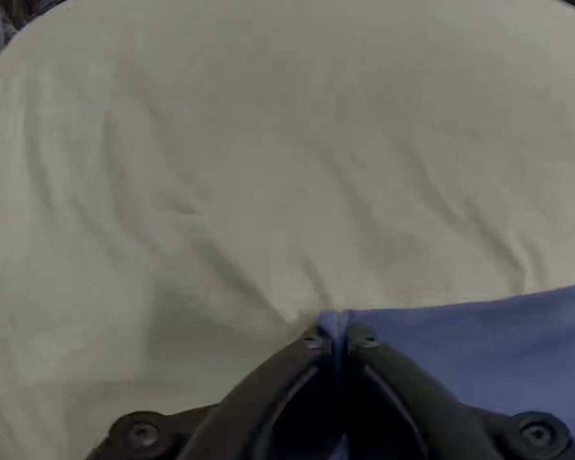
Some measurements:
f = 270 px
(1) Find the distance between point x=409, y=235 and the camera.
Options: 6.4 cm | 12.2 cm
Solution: 12.2 cm
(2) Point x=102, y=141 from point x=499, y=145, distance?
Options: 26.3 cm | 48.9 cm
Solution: 26.3 cm
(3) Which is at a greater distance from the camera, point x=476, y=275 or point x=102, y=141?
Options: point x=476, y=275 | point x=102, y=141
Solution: point x=102, y=141
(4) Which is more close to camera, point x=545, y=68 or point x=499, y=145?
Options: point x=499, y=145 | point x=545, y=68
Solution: point x=499, y=145
